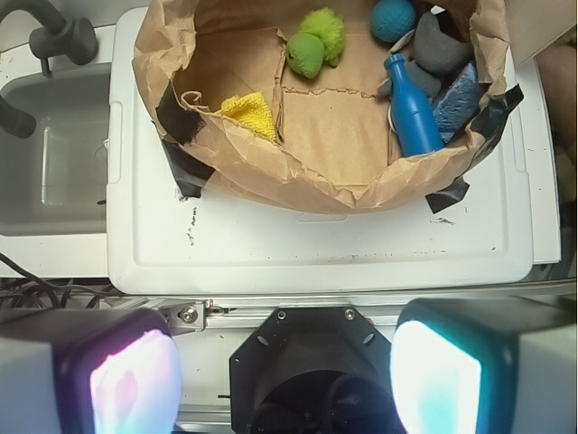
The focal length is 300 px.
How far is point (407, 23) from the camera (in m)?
0.252
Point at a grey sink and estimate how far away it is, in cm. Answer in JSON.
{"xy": [44, 162], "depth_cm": 33.0}
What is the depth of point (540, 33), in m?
0.238
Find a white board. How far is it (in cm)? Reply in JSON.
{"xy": [317, 245], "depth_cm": 27.3}
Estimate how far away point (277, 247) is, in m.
0.274
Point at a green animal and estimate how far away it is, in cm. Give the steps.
Position in the image: (315, 45)
Edge pixels: (299, 30), (338, 58)
Span in pixels = sqrt((338 - 299)**2 + (58 - 30)**2) = 48 px
Physical span ~ 4.3 cm
Distance from the camera = focal length * physical span / span in pixels = 300 * 4.3 / 48 = 26.9 cm
